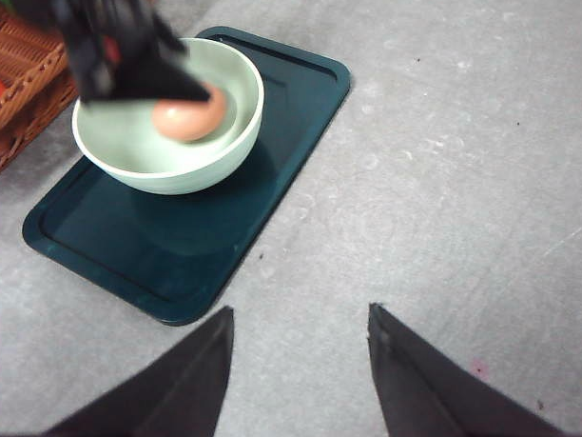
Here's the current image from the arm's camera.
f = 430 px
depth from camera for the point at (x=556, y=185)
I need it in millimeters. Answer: Approx. 323 mm.
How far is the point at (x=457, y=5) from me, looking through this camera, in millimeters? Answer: Approx. 434 mm.
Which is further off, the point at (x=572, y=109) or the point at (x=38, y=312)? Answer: The point at (x=572, y=109).
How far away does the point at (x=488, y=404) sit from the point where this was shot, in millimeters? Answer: Approx. 74 mm.
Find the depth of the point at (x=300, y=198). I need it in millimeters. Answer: Approx. 331 mm.
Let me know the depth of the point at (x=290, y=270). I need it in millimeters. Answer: Approx. 302 mm.
